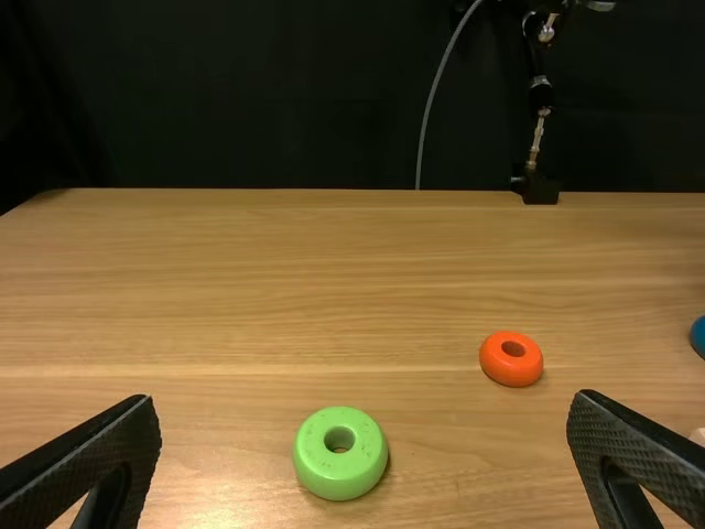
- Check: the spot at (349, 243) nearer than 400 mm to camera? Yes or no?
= No.
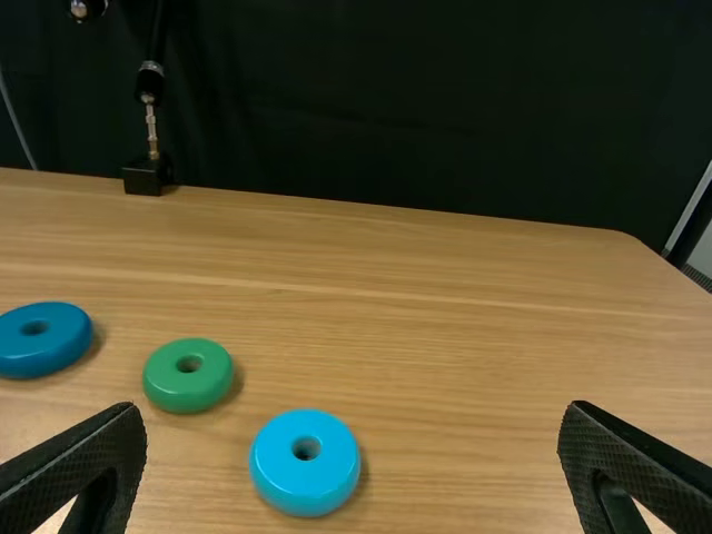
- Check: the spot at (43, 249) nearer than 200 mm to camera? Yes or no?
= No.
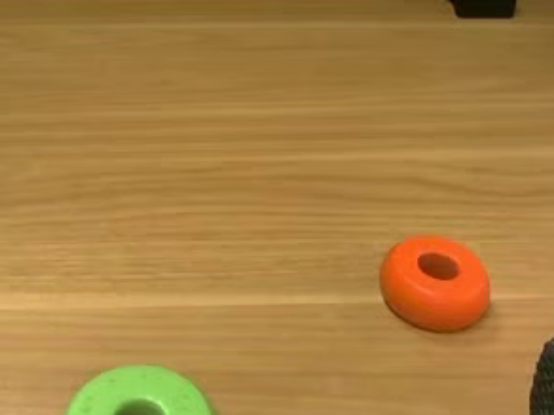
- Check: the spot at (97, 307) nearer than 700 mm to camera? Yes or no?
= Yes.
